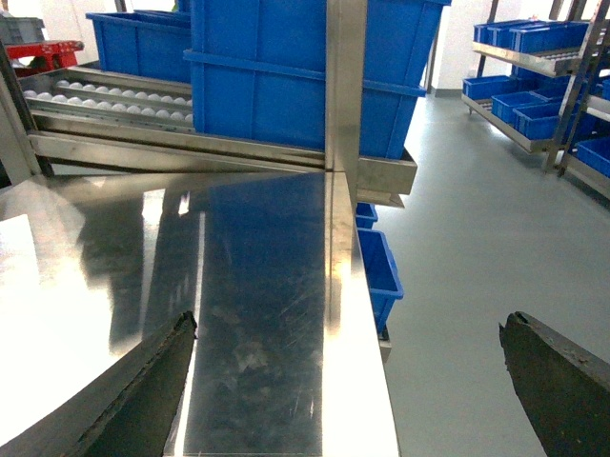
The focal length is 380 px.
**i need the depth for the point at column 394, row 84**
73.3 cm

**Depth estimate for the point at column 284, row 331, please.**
37.5 cm

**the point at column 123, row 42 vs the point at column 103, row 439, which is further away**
The point at column 123, row 42

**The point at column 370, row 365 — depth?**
34.1 cm

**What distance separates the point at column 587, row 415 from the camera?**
7.1 cm

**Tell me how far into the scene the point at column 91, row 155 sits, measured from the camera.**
74.1 cm

